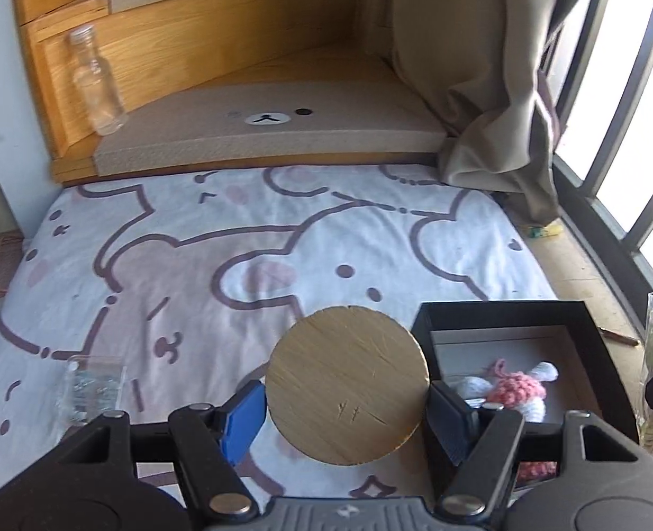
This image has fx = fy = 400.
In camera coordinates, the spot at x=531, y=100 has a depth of 46.7 cm.
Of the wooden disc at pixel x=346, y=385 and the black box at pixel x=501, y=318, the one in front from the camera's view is the wooden disc.
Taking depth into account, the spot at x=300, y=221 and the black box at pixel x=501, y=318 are 27.2 cm apart.
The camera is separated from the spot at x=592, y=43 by 45.6 cm.
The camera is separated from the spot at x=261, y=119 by 57.0 cm.
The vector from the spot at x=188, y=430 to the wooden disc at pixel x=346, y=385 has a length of 7.3 cm.
